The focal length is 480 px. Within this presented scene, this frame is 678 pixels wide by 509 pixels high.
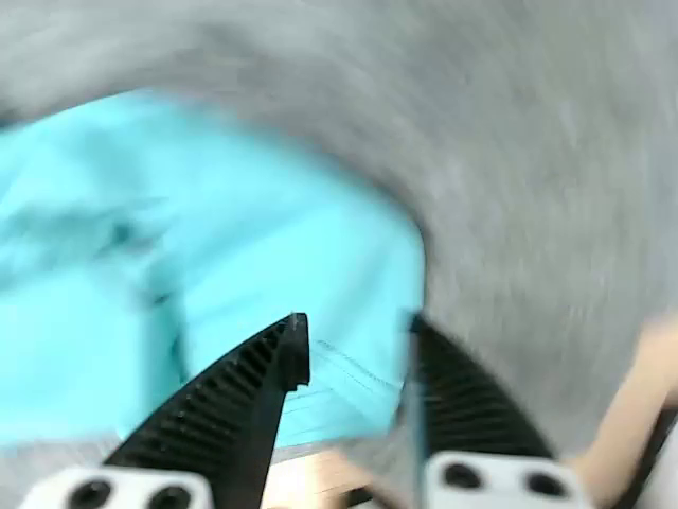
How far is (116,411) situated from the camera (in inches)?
9.45

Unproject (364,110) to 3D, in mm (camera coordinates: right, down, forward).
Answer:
(18, -64, 224)

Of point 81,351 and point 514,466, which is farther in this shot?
point 81,351

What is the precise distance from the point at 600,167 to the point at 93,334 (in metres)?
0.255

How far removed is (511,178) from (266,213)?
0.384 feet

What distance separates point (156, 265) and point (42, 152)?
7.4cm

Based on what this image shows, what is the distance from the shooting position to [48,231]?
230mm

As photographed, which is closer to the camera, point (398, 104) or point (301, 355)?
point (301, 355)

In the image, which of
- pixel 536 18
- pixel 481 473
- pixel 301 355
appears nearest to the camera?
pixel 481 473

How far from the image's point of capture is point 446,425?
0.285 ft

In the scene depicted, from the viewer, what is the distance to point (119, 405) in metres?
0.240

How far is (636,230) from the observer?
23.3 centimetres

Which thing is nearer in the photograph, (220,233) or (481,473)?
(481,473)

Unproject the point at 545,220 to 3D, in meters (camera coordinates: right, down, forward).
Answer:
(0.106, -0.014, 0.233)

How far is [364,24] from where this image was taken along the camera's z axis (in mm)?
216

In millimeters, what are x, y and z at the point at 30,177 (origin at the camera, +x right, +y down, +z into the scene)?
(-138, -34, 226)

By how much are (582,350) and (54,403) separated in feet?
0.878

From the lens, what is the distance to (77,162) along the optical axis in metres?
0.223

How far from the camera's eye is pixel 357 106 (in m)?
0.223

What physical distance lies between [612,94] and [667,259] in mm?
85

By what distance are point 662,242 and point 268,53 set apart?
20.8cm

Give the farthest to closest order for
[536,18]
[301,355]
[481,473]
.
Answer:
[536,18] > [301,355] > [481,473]

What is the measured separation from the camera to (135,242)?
22.3cm
